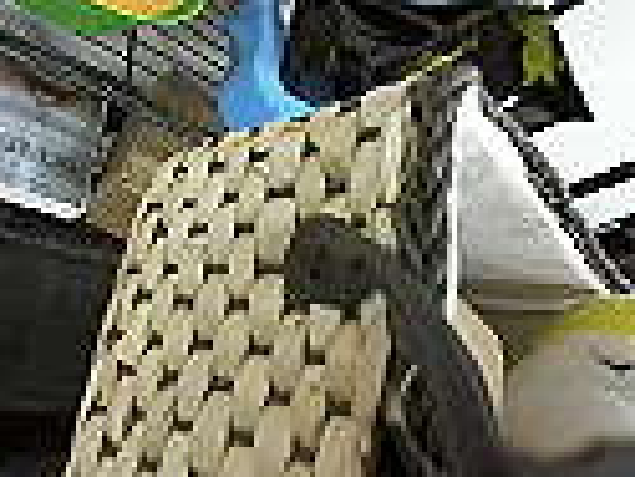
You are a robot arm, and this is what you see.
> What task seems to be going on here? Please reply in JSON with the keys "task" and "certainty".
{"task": "possibly handling or reaching toward a woven basket near wire shelving", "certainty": "low"}
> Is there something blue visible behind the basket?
Yes, a bright blue object is visible behind the basket.
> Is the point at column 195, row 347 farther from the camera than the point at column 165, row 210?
Nope
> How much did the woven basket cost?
I can't tell what the basket cost from this photo.
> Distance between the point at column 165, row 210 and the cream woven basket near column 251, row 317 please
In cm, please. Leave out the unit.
8.6
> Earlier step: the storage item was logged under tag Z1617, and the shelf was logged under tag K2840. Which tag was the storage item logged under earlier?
The storage item was logged under tag Z1617.
